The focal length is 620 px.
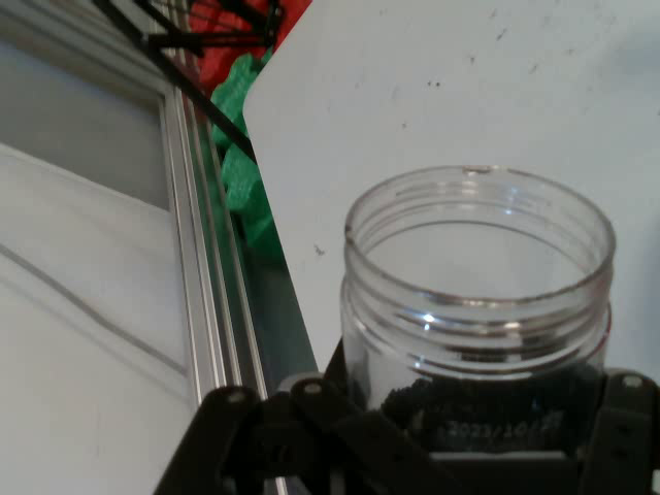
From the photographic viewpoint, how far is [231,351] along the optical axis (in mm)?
639

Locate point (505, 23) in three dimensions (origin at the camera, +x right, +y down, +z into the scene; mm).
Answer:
(126, -161, 450)

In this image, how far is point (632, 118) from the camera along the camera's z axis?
348 mm

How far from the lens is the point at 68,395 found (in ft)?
1.931

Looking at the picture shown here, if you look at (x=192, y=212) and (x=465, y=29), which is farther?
(x=192, y=212)

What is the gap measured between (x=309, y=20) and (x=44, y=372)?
451mm

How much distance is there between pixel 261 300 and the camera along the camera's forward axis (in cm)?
84.9

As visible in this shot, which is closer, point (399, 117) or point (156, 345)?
point (399, 117)

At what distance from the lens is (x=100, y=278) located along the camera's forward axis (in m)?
0.712

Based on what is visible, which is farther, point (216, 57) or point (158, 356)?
point (216, 57)

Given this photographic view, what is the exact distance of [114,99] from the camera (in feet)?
3.245

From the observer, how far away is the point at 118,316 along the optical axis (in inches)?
27.18

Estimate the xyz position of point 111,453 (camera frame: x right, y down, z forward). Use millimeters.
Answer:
(-200, 188, 576)

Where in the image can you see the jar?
(476, 309)

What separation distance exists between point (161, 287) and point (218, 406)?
659 millimetres

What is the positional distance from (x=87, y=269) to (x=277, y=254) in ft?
0.826

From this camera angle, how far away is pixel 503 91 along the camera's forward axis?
0.429 metres

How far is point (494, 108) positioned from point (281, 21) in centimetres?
50.1
